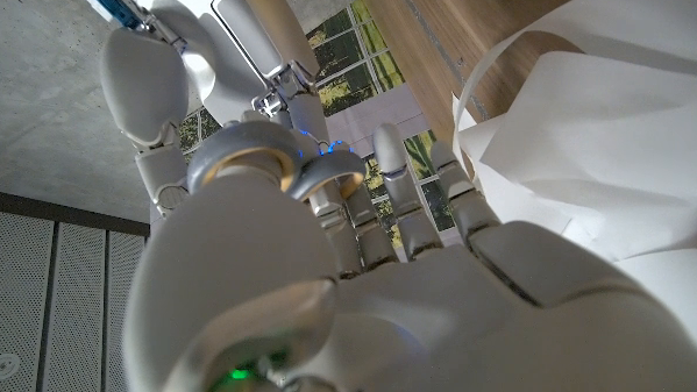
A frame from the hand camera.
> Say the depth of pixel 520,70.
Pixel 520,70 sits about 9.6in away.
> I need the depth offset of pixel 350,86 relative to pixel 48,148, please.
Just about -7.7in.
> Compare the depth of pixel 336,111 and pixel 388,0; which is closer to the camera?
Pixel 388,0.
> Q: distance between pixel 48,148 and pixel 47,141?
I'd say 1.5in.
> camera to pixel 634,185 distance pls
I'd say 5.2in.
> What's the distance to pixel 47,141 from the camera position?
About 36.5in.
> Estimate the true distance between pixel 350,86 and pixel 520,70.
My estimate is 22.3in.
